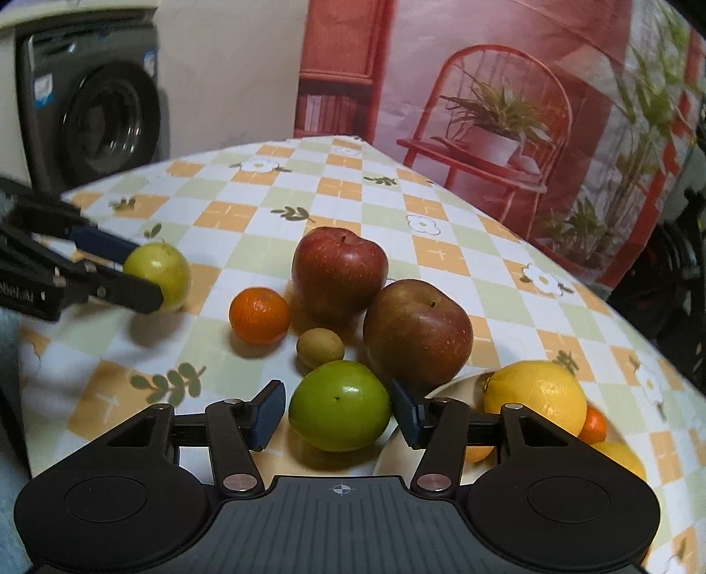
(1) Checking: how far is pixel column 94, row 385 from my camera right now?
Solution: About 160 mm
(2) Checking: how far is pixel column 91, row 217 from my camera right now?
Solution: About 289 mm
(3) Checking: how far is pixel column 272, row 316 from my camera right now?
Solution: About 187 mm
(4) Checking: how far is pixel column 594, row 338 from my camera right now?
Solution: About 266 mm
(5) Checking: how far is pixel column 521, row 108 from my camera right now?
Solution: About 641 mm
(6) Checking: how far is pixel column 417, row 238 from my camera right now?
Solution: About 336 mm
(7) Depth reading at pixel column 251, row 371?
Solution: About 192 mm
